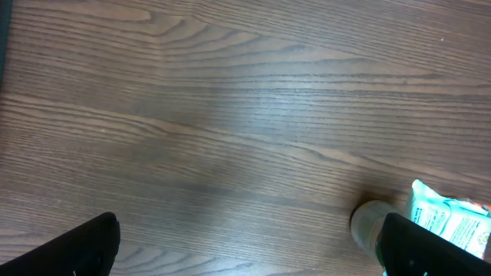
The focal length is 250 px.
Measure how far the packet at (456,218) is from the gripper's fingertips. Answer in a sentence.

The packet at (456,218) sits 22.5 centimetres from the gripper's fingertips.

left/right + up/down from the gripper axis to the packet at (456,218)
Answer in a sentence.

The sideways and vertical offset from the gripper's axis to the packet at (456,218) is 18.5 centimetres to the right and 8.7 centimetres down.

